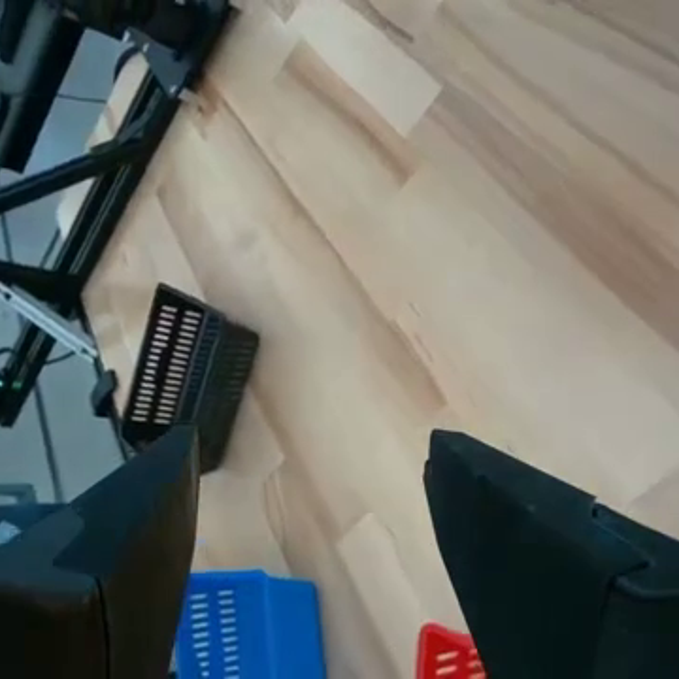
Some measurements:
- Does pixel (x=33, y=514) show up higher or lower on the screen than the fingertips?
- Lower
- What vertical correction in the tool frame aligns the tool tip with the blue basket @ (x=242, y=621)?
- Down 32.5 centimetres
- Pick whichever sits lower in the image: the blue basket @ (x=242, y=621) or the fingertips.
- The blue basket @ (x=242, y=621)
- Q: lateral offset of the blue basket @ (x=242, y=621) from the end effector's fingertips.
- Left 2.9 centimetres
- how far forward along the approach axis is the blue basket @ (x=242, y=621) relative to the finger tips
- 28.7 centimetres
